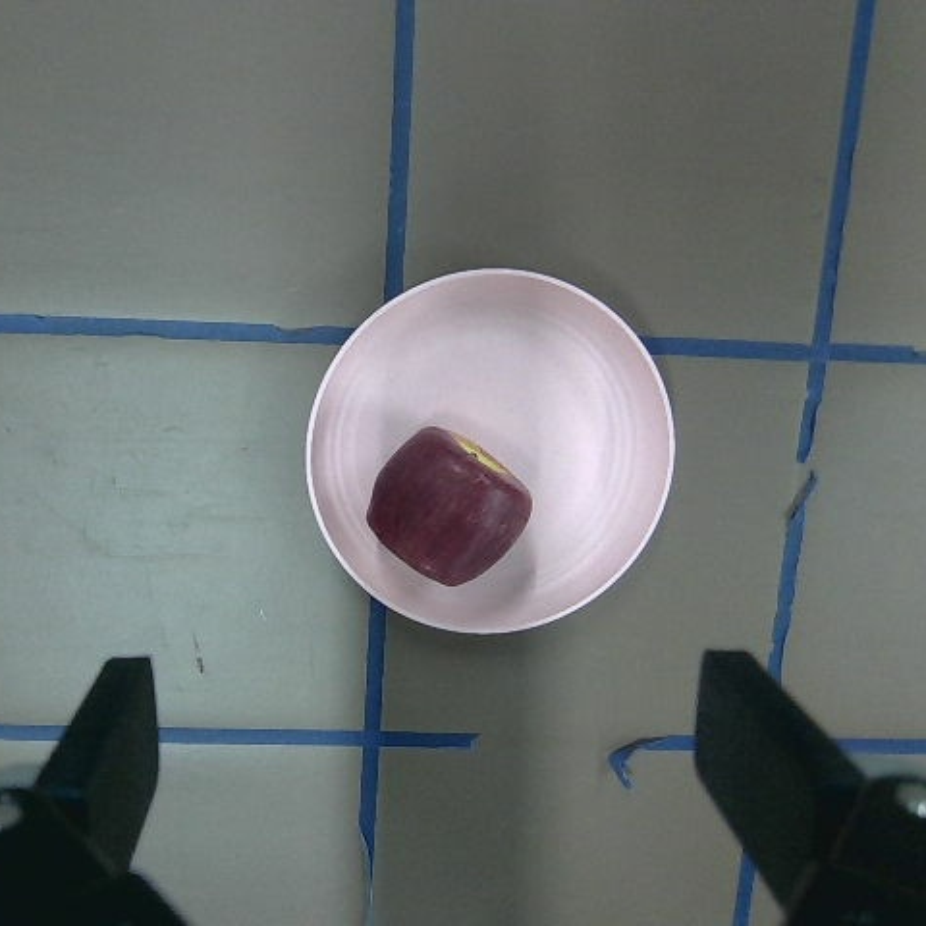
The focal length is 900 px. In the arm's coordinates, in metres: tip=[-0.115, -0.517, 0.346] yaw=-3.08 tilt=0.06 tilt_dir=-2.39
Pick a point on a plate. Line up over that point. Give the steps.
Plate: pixel (577, 408)
Spot straight below the gripper: (363, 428)
Error right in the picture ≈ 0.119 m
Error up in the picture ≈ 0.010 m
Picture right, in the arm's axes = (cos(yaw), sin(yaw)) = (cos(-3.08), sin(-3.08)) = (-0.998, -0.062)
Picture up, in the arm's axes = (-sin(yaw), cos(yaw)) = (0.062, -0.998)
Move = error right * picture right + error up * picture up = 0.119 * (-0.998, -0.062) + 0.010 * (0.062, -0.998) = (-0.118, -0.017) m
New position = tip + move = (-0.115, -0.517) + (-0.118, -0.017) = (-0.233, -0.534) m
Length of the move = sqrt((-0.118)^2 + (-0.017)^2) = 0.119 m
Lined up already (within 0.02 m)? 0.119 >= 0.02, so no
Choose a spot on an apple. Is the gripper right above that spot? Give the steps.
Apple: pixel (446, 506)
Spot straight below the gripper: (363, 428)
Error right in the picture ≈ 0.037 m
Error up in the picture ≈ -0.028 m
Picture right, in the arm's axes = (cos(yaw), sin(yaw)) = (cos(-3.08), sin(-3.08)) = (-0.998, -0.062)
Picture up, in the arm's axes = (-sin(yaw), cos(yaw)) = (0.062, -0.998)
Move = error right * picture right + error up * picture up = 0.037 * (-0.998, -0.062) + (-0.028) * (0.062, -0.998) = (-0.039, 0.026) m
New position = tip + move = (-0.115, -0.517) + (-0.039, 0.026) = (-0.154, -0.491) m
Length of the move = sqrt((-0.039)^2 + 0.026^2) = 0.047 m
Lined up (within 0.02 m)? 0.047 >= 0.02, so no
